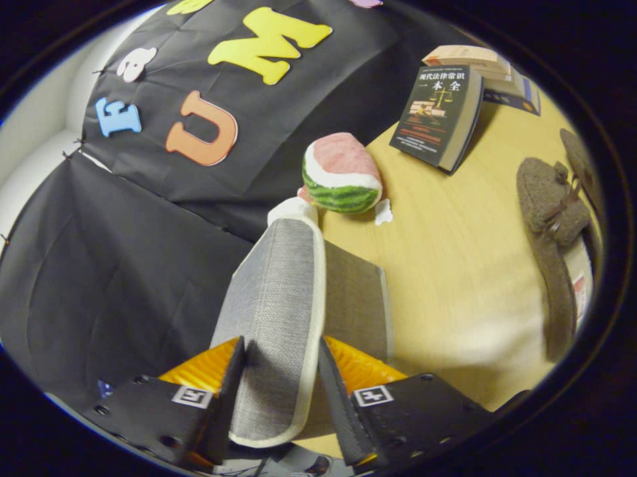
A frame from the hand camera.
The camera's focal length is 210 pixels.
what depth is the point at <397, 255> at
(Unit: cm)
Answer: Approximately 33.0 cm
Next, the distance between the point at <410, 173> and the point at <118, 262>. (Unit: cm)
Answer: Approximately 111.8 cm
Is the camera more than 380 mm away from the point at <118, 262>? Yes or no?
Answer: Yes
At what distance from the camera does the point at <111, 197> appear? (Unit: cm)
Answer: Approximately 65.9 cm
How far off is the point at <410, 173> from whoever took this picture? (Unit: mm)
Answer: Approximately 403 mm
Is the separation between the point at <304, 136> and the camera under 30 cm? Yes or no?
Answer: No
